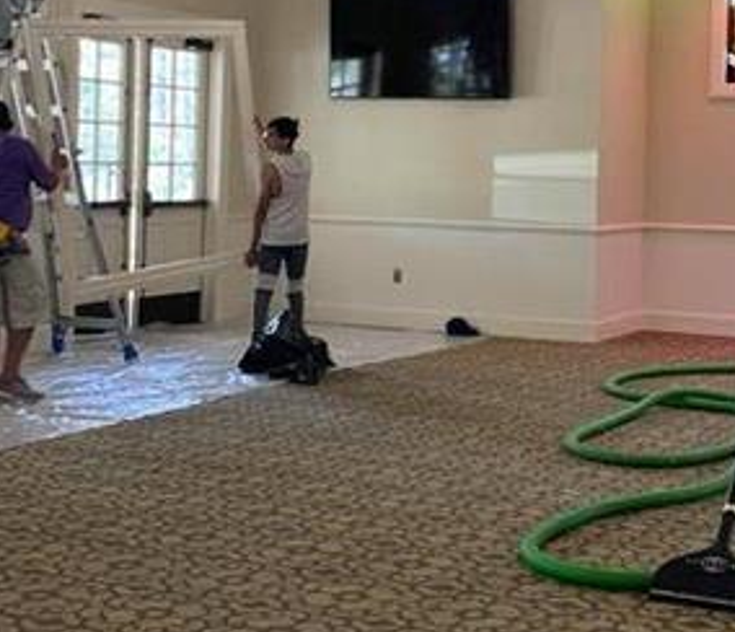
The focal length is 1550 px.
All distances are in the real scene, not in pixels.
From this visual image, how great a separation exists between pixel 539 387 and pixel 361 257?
3.45m

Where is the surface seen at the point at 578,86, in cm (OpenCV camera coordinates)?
(156, -169, 1134)

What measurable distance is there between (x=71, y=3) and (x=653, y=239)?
16.2ft

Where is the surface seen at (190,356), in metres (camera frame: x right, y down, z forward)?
(-1.13, 0.25, 10.01)

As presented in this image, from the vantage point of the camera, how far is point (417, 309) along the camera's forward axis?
39.5 ft

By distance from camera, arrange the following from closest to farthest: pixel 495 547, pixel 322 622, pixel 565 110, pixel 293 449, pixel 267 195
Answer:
pixel 322 622 → pixel 495 547 → pixel 293 449 → pixel 267 195 → pixel 565 110

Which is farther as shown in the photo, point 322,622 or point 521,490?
point 521,490

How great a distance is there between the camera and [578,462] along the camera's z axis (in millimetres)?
6883

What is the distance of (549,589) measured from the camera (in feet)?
16.2

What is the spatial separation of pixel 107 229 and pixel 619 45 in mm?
4044

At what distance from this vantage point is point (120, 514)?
587 centimetres

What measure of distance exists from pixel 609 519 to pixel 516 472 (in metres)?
0.87

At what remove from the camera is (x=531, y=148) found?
37.9 ft

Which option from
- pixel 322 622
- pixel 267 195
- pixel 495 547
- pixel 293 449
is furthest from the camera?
pixel 267 195

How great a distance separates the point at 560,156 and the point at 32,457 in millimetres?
5731

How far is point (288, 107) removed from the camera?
12.4 meters

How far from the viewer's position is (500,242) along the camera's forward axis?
11689 millimetres

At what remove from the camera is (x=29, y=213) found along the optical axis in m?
8.04

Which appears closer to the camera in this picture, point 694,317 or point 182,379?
point 182,379

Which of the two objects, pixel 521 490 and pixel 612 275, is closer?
pixel 521 490

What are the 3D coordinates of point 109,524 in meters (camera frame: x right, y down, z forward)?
(-0.92, 0.74, 5.71)

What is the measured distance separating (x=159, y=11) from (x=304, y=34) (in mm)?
1566

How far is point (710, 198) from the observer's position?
39.4 feet
